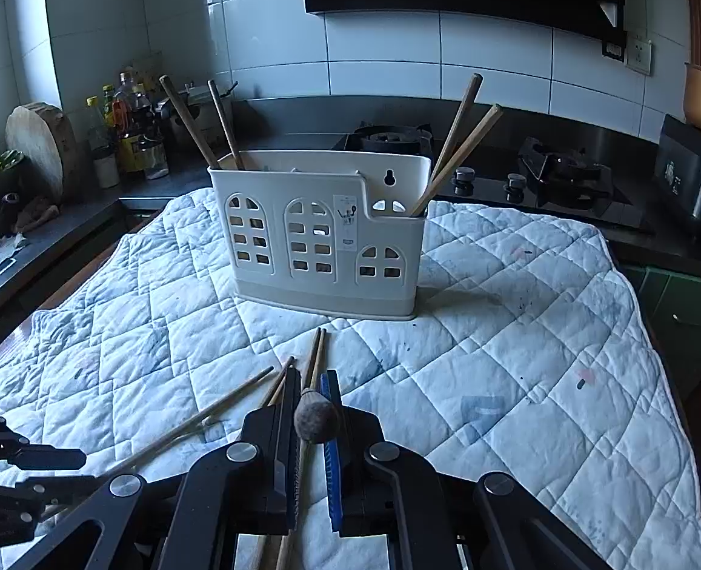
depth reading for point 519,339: 330 mm
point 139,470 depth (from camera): 216 mm
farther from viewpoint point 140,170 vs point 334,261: Point 140,170
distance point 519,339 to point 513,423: 97 mm
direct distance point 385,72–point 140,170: 729 mm
